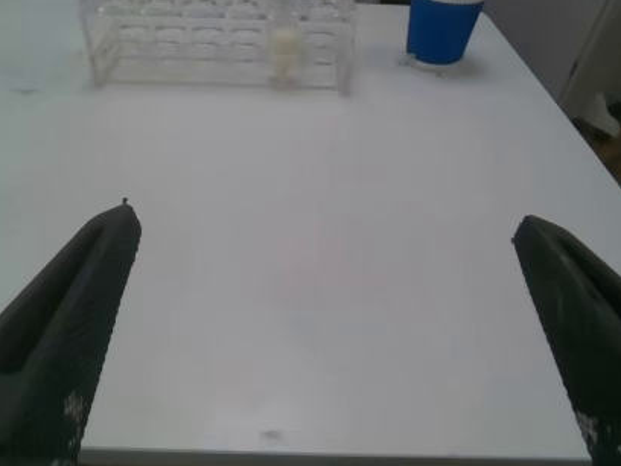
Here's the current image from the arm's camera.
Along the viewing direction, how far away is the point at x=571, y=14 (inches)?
58 in

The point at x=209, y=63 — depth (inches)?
19 in

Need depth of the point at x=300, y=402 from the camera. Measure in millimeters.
239 mm

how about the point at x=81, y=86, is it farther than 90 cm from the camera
nope

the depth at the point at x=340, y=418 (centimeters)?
23 cm

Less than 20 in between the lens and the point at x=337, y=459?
yep

